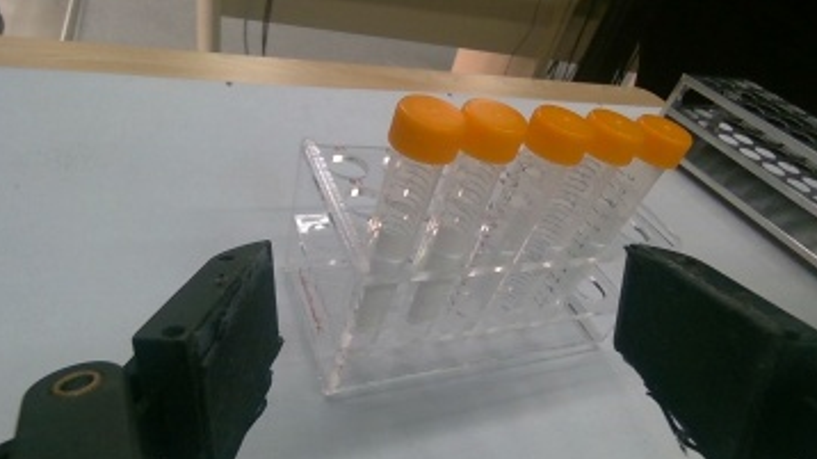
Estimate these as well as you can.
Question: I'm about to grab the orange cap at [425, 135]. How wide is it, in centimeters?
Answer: 2.0 cm

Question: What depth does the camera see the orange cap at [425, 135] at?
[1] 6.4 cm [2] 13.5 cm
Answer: 2

